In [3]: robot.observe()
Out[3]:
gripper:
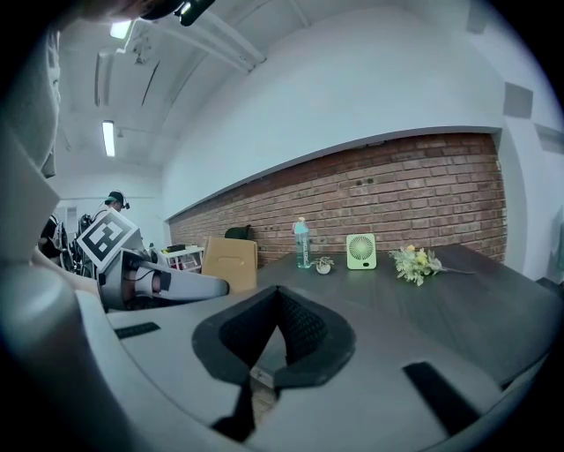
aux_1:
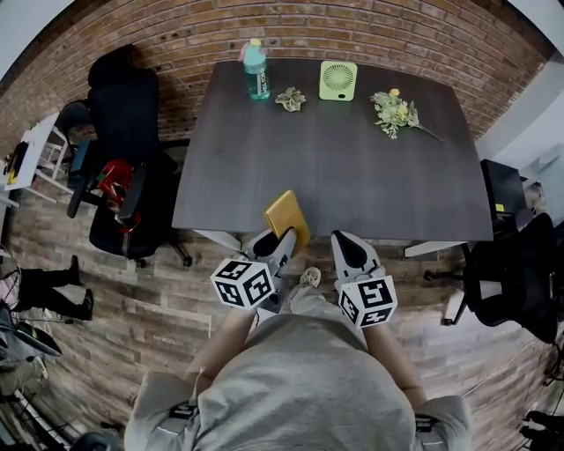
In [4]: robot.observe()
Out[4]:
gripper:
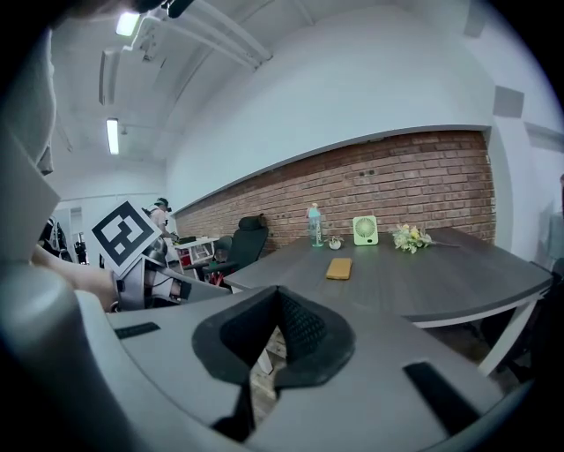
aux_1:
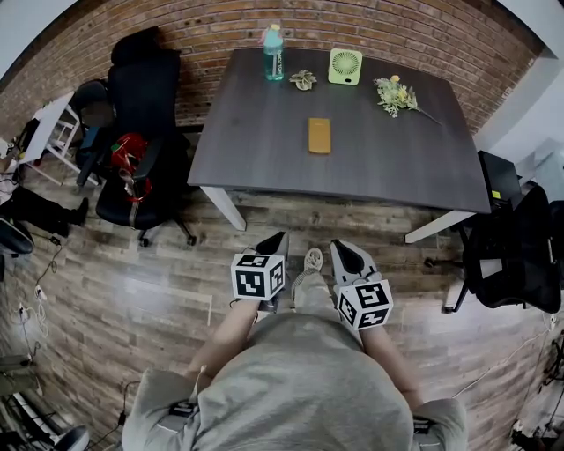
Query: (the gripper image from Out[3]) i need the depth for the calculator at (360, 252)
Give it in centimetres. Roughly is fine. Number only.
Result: 56
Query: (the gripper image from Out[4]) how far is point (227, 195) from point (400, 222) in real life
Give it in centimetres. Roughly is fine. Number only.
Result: 186
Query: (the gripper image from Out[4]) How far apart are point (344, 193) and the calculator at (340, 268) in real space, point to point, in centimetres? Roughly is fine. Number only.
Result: 69
